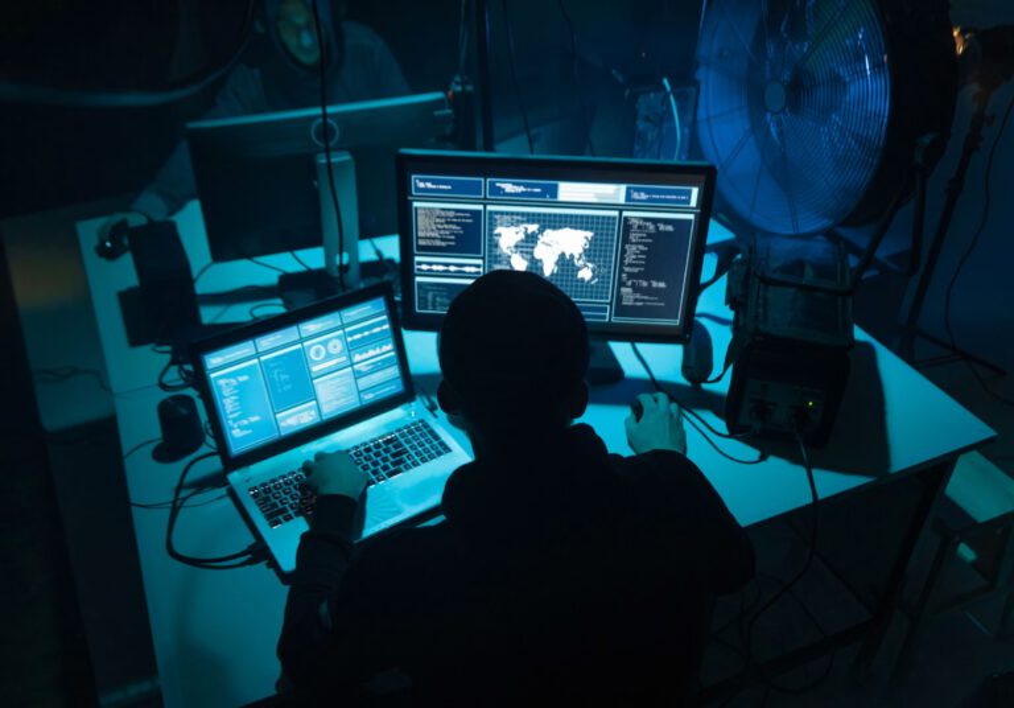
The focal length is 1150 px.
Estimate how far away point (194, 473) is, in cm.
191.0
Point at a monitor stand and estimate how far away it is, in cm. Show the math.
Position in the image: (329, 235)
Edges: (316, 300), (347, 152)
Size in the image = √((347 − 316)² + (300 − 152)²) = 151 px
Actual size ≈ 30.5 cm
Distance = focal length × actual size / size in the image = 1150 × 30.5 / 151 = 232.3 cm
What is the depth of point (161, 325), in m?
2.192
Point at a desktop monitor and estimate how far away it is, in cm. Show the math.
Position in the image: (559, 235)
Edges: (400, 217), (701, 251)
Size in the image = √((701 − 400)² + (251 − 217)²) = 303 px
Actual size ≈ 52.0 cm
Distance = focal length × actual size / size in the image = 1150 × 52.0 / 303 = 197.4 cm
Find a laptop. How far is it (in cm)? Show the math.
Position in the image: (322, 411)
Edges: (203, 340), (441, 495)
Size in the image = √((441 − 203)² + (495 − 340)²) = 284 px
Actual size ≈ 46.8 cm
Distance = focal length × actual size / size in the image = 1150 × 46.8 / 284 = 189.5 cm
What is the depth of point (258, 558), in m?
1.772
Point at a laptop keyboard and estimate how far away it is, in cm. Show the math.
Position in the image: (363, 455)
Edges: (258, 507), (437, 436)
Size in the image = √((437 − 258)² + (507 − 436)²) = 193 px
Actual size ≈ 31.8 cm
Distance = focal length × actual size / size in the image = 1150 × 31.8 / 193 = 189.5 cm
